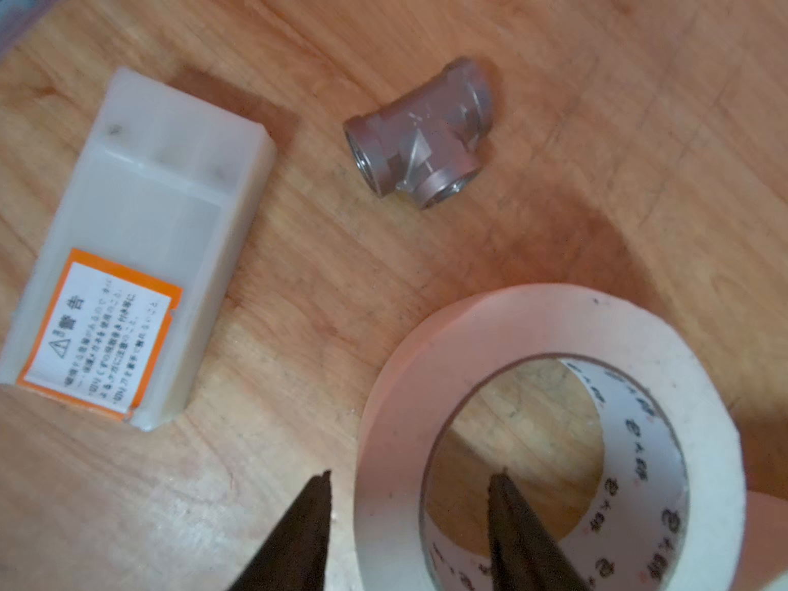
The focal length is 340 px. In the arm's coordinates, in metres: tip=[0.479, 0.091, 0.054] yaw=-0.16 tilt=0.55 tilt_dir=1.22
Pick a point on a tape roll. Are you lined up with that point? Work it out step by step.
Tape roll: at (545, 328)
Where the gripper would land: (403, 490)
Offset right in the image ≈ 0.041 m
Offset up in the image ≈ 0.042 m
Image right, in the arm's axes = (cos(yaw), sin(yaw)) = (cos(-0.16), sin(-0.16)) = (0.987, -0.159)
Image up, in the arm's axes = (-sin(yaw), cos(yaw)) = (0.159, 0.987)
Move = offset right · image right + offset up · image up = 0.041 · (0.987, -0.159) + 0.042 · (0.159, 0.987) = (0.047, 0.035) m
Target = tip + move = (0.479, 0.091) + (0.047, 0.035) = (0.526, 0.126) m
Distance to move = √(0.047² + 0.035²) = 0.059 m
Lined up (within 0.02 m)? 0.059 ≥ 0.02, so no
